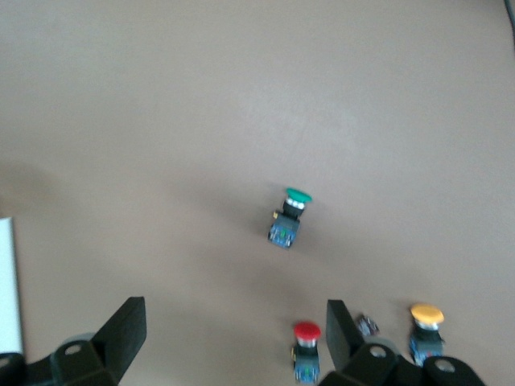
For the fingers to point right at the red-capped button at (306, 330), the wrist-cam view says move down.
For the fingers to point right at the yellow-capped button at (426, 314), the wrist-cam view says move down.
The lateral shift required before the jaws line up with the yellow-capped button at (426, 314) is 23.8cm to the right.
From where the picture was taken, the yellow-capped button at (426, 314) is about 41.5cm away.
Moving straight along its axis, the tool tip reaches the level of the red-capped button at (306, 330) after 25.6cm.
